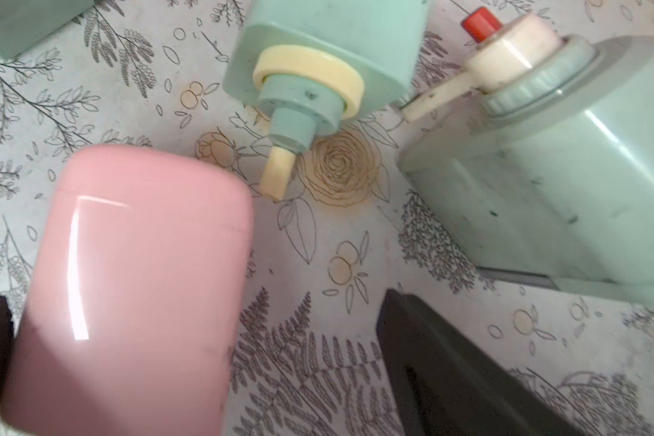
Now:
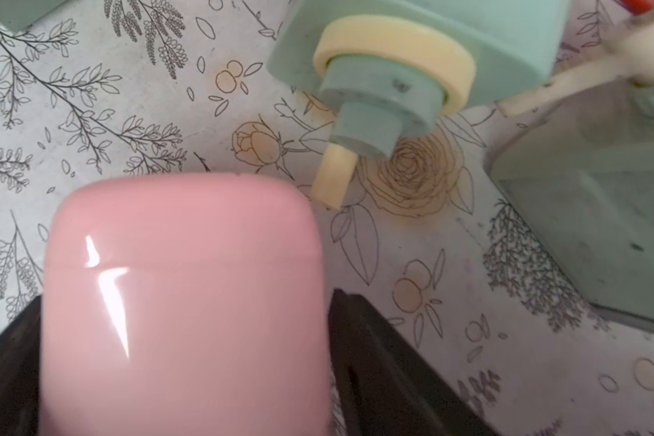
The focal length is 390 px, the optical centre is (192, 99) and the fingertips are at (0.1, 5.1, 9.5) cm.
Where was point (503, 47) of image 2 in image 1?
[377, 67]
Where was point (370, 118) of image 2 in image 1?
[292, 119]
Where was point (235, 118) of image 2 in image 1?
[197, 129]
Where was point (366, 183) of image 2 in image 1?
[305, 180]
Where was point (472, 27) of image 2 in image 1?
[355, 53]
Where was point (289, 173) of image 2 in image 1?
[242, 174]
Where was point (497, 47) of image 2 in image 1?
[373, 67]
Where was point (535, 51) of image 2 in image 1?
[398, 70]
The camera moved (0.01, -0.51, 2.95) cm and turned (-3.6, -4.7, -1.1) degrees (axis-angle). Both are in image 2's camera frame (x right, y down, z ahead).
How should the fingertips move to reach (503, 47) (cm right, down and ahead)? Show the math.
Match in image 1: (377, 67)
Lens distortion: small
Corrected for the turn = (377, 67) rotated by (3.6, 4.7, 1.1) degrees = (420, 44)
Shift in x = 420 - 503 = -83 px
Pixels from centre = 420 - 192 = 228 px
Depth = (focal length * move right - pixels from centre * move ahead) / shift = (390 * 0.01 - 228 * 2.95) / (-83) = (3.9 - 672.6) / (-83) = -668.7 / (-83) = 8.1 cm
Right of the camera = (x - centre x) * depth / focal length = (503 - 192) * 8.1 / 390 = 6.5 cm
Down from the camera = (y - centre y) * depth / focal length = (47 - 99) * 8.1 / 390 = -1.1 cm
From the fingertips = (right, down, depth) - fingertips = (6.5, -1.1, 8.1) - (0.1, 5.1, 9.5) = (6.4, -6.2, -1.4) cm
Between the fingers? no
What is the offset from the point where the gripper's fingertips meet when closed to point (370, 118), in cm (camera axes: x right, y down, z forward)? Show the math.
Match in image 1: (292, 119)
Lens distortion: small
Corrected for the turn = (292, 119) rotated by (3.6, 4.7, 1.1) degrees = (327, 97)
Shift in x = 327 - 370 = -43 px
Pixels from centre = 327 - 192 = 135 px
Depth = (focal length * move right - pixels from centre * move ahead) / shift = (390 * 0.01 - 135 * 2.95) / (-43) = (3.9 - 398.25) / (-43) = -394.35 / (-43) = 9.2 cm
Right of the camera = (x - centre x) * depth / focal length = (370 - 192) * 9.2 / 390 = 4.2 cm
Down from the camera = (y - centre y) * depth / focal length = (118 - 99) * 9.2 / 390 = 0.4 cm
From the fingertips = (right, down, depth) - fingertips = (4.2, 0.4, 9.2) - (0.1, 5.1, 9.5) = (4.1, -4.7, -0.3) cm
Between the fingers? no
